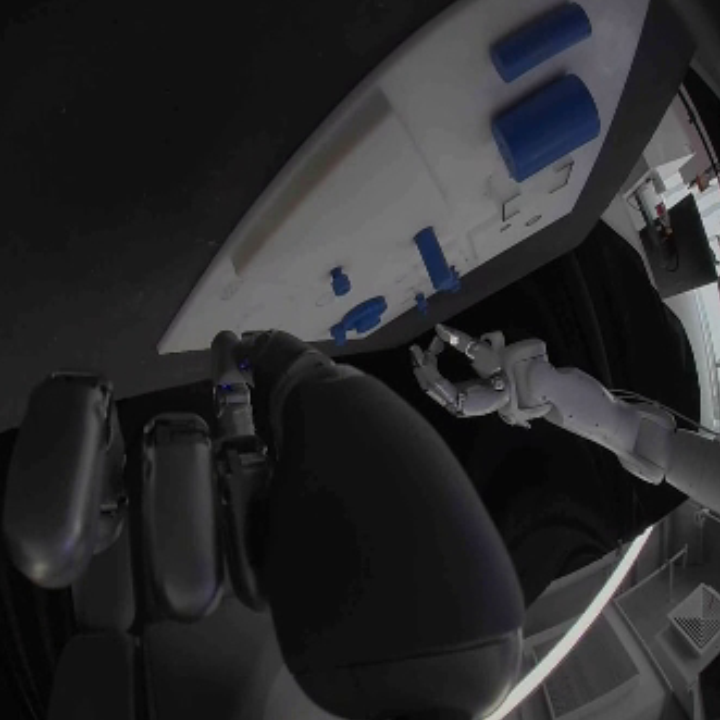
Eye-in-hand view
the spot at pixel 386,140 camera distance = 12.0 centimetres.
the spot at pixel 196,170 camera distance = 10.5 centimetres.
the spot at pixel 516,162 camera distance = 14.7 centimetres.
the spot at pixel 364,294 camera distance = 32.2 centimetres.
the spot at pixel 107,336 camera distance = 15.0 centimetres.
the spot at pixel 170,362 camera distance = 23.7 centimetres.
